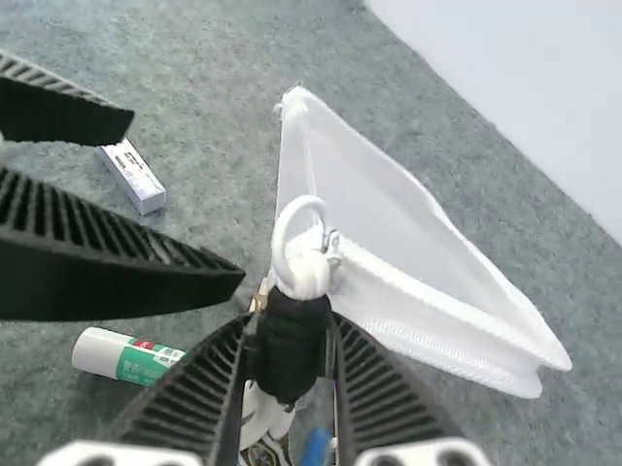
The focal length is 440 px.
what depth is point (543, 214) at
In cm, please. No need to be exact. about 39 cm
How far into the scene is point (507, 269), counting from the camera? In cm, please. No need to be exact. about 33 cm
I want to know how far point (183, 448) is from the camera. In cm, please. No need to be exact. about 8 cm
